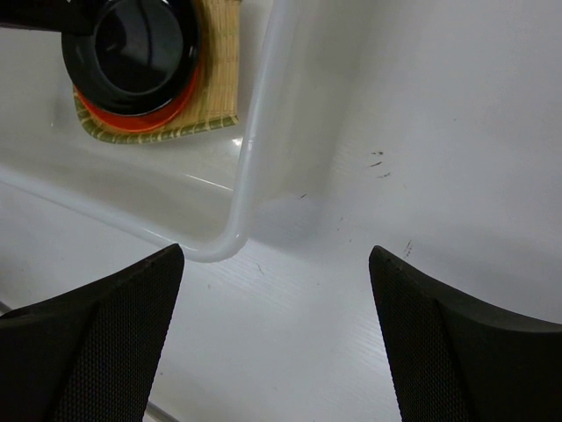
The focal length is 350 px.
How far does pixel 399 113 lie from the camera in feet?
1.070

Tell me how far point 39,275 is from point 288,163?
0.419m

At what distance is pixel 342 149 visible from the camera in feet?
1.137

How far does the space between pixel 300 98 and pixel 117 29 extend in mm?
215

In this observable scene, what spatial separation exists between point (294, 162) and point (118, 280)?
0.277 meters

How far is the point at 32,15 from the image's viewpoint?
0.325 m

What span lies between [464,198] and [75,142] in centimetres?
46.4

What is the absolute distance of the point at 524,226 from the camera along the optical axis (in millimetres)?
304

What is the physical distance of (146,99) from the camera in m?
0.364

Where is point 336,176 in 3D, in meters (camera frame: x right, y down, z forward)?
(0.049, -0.033, 0.351)

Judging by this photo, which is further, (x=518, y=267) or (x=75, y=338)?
(x=518, y=267)

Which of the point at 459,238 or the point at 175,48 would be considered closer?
the point at 459,238

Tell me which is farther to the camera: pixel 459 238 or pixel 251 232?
pixel 251 232

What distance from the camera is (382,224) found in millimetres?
342

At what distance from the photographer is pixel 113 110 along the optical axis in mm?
371

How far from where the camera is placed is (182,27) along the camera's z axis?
34.6 centimetres

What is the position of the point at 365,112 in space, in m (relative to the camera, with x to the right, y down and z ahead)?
(0.075, -0.094, 0.335)

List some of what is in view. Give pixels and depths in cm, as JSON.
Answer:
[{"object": "stacked black plate", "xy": [133, 45], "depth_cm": 36.7}]
